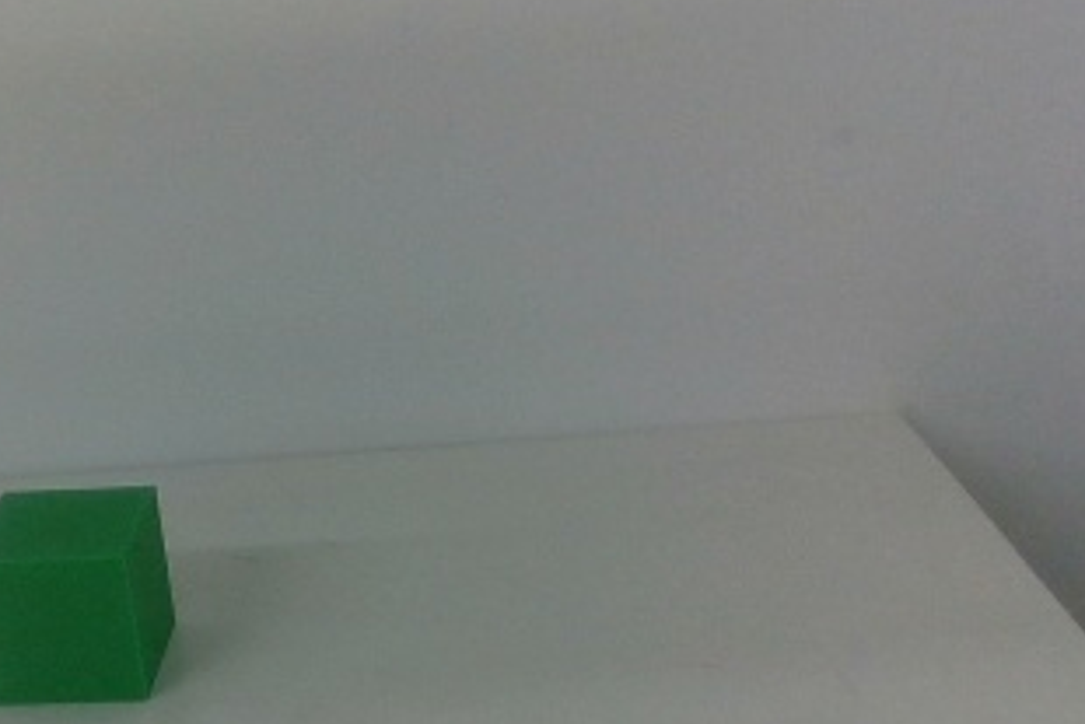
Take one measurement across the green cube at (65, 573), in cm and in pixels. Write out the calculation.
Physical size ≈ 7.0 cm
Endpoints: (62, 489), (71, 706)
Size in pixels = sqrt((71 - 62)^2 + (706 - 489)^2) = 217 px
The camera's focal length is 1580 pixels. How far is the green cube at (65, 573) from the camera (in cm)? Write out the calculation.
Depth = focal length * physical size / size in pixels = 1580 * 7.0 / 217 = 51.0 cm
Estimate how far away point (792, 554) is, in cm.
53.3
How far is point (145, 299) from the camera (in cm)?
62.4
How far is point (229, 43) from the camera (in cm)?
57.9
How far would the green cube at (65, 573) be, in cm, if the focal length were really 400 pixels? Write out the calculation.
Depth = focal length * physical size / size in pixels = 400 * 7.0 / 217 = 12.9 cm
